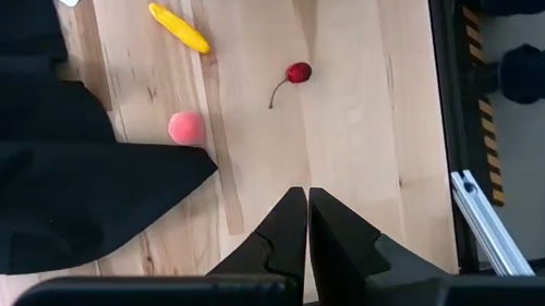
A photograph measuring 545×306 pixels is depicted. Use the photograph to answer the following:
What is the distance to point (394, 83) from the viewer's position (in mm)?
346

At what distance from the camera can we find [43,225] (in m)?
0.323

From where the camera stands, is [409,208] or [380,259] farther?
[409,208]

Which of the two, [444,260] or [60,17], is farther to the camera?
[444,260]

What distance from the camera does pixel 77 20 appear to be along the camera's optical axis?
32.5 centimetres

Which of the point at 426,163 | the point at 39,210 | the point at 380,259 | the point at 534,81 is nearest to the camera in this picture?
the point at 380,259

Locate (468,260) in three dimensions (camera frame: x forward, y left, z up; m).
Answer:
(0.369, -0.207, -0.114)

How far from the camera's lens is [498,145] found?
1.214 metres

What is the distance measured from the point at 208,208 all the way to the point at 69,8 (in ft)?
0.746

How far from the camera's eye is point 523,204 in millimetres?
1245

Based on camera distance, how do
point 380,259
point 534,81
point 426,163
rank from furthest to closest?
1. point 534,81
2. point 426,163
3. point 380,259

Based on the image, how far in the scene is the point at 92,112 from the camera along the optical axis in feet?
1.067

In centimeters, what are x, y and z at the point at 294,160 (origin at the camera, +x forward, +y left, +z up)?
(34.9, -2.2, -0.7)

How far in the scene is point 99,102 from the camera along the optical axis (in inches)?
12.94

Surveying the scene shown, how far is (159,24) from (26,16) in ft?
0.382

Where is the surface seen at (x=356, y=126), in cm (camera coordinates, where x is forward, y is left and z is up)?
(34.9, -8.4, 2.6)

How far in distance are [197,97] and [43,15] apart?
15.6 cm

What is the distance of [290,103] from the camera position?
34.3cm

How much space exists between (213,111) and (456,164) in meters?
0.252

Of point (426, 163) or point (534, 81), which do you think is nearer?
point (426, 163)

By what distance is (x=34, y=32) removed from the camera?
318 millimetres

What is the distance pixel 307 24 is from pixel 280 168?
5.58 inches

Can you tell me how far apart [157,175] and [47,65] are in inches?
4.90
